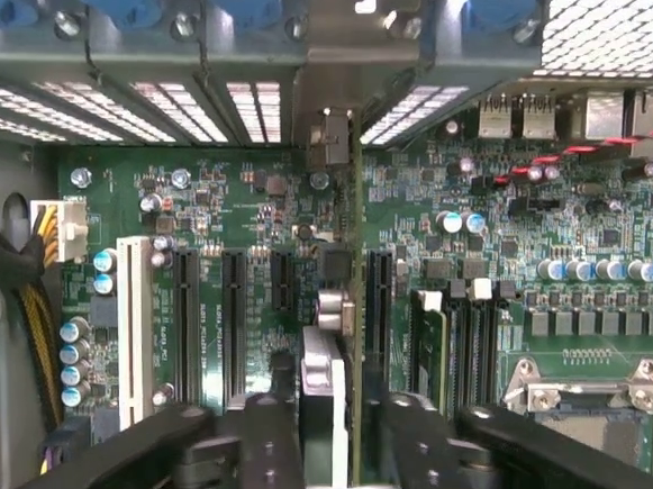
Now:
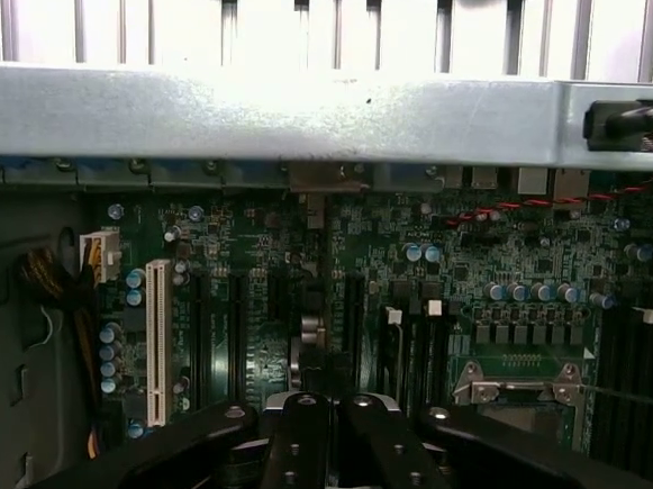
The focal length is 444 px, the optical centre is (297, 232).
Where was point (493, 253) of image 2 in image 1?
[548, 223]
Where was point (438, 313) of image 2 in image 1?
[487, 295]
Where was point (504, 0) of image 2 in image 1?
out of view
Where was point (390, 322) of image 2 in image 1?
[427, 308]
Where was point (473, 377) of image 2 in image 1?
[528, 378]
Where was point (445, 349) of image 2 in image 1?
[494, 342]
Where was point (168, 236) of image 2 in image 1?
[144, 204]
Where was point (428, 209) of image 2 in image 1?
[469, 166]
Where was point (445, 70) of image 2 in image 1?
hidden
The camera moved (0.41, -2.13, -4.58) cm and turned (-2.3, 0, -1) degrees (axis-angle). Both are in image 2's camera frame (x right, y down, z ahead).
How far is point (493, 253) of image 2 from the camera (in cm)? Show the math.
Same point in image 1: (548, 223)
Lens distortion: small
With the camera's turn undone = (548, 223) rotated by (2.3, 0, 1) degrees = (549, 210)
Disparity in x = 549 - 493 = 56 px
Pixels from centre = 549 - 297 = 252 px
Depth = (focal length * move right - pixels from centre * move ahead) / disparity = (444 * 0.41 - 252 * (-4.58)) / 56 = (182.04 - (-1154.16)) / 56 = 1336.2 / 56 = 23.9 cm
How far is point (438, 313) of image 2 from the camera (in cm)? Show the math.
Same point in image 1: (487, 295)
Lens distortion: small
With the camera's turn undone = (487, 295) rotated by (2.3, 0, 1) degrees = (485, 280)
Disparity in x = 485 - 438 = 47 px
Pixels from centre = 485 - 297 = 188 px
Depth = (focal length * move right - pixels from centre * move ahead) / disparity = (444 * 0.41 - 188 * (-4.58)) / 47 = (182.04 - (-861.04)) / 47 = 1043.08 / 47 = 22.2 cm
